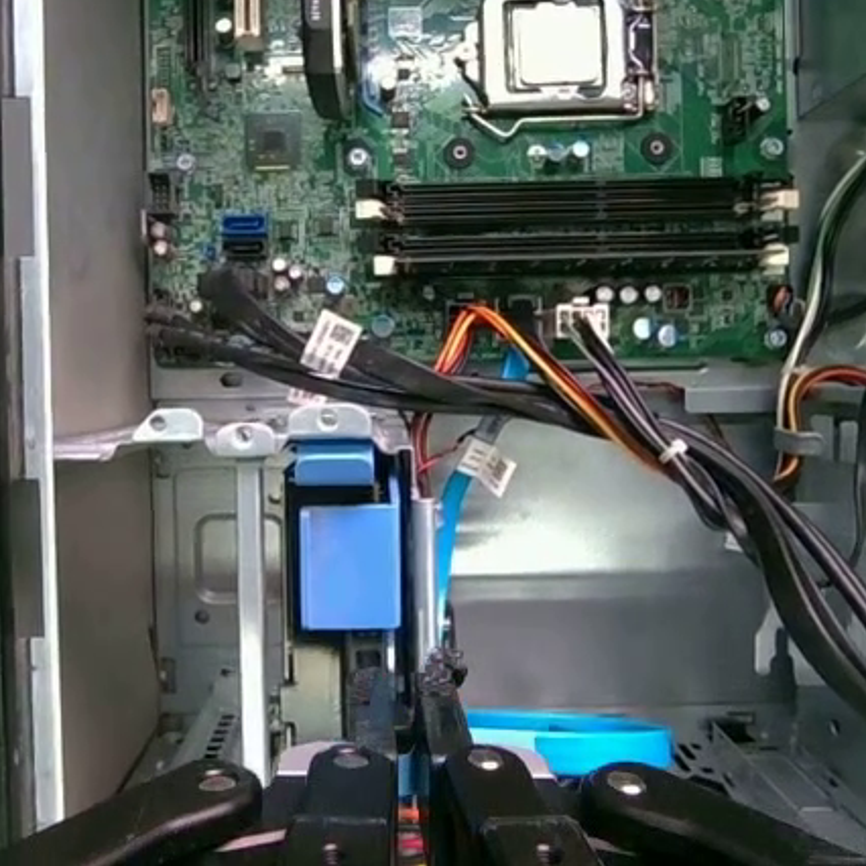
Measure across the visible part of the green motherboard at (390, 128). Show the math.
Physical size ≈ 24.5 cm
Endpoints: (149, 128), (787, 128)
Apparent size = 787 − 149 = 638 px
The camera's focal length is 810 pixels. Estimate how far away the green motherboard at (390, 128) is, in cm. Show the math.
Depth = focal length × physical size ÷ apparent size = 810 × 24.5 ÷ 638 = 31.1 cm
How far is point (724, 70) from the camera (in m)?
0.305
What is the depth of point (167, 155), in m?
0.312
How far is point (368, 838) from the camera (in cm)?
9.2
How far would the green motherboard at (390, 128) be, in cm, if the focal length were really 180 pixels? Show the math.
Depth = focal length × physical size ÷ apparent size = 180 × 24.5 ÷ 638 = 6.9 cm
